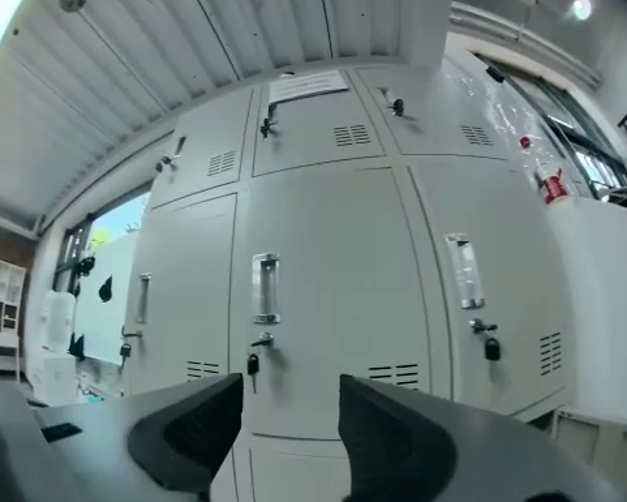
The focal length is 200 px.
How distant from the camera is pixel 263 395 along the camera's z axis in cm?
22.9

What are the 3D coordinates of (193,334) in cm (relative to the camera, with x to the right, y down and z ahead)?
(-20.2, 13.8, 27.6)

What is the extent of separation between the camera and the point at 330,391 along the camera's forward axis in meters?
0.224

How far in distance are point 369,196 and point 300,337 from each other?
24.8cm

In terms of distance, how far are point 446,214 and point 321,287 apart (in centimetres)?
23.5

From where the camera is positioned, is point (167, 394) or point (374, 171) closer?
point (167, 394)

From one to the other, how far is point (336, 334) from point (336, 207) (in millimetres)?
197

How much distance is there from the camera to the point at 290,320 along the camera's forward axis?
26.7cm

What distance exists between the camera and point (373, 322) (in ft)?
0.827

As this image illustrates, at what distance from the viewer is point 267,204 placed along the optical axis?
1.144ft

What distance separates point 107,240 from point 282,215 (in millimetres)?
2482

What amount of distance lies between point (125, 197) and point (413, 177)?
2.702 meters

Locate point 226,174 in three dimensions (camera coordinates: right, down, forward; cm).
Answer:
(-18.6, -17.3, 39.8)

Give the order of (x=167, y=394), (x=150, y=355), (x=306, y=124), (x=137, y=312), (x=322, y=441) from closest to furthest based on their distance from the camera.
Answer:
(x=167, y=394)
(x=322, y=441)
(x=150, y=355)
(x=137, y=312)
(x=306, y=124)

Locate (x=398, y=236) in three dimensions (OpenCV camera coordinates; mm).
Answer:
(128, -23, 293)

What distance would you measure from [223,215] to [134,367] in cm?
36.9

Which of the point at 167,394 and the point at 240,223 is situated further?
the point at 240,223

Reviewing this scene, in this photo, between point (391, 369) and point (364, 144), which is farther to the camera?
point (364, 144)

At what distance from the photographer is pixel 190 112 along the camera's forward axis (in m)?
0.567

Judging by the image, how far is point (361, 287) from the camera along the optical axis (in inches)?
10.70

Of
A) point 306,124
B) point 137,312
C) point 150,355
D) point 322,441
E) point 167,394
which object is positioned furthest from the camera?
point 306,124

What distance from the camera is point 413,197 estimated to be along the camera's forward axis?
12.39 inches

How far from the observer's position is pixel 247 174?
1.270 ft
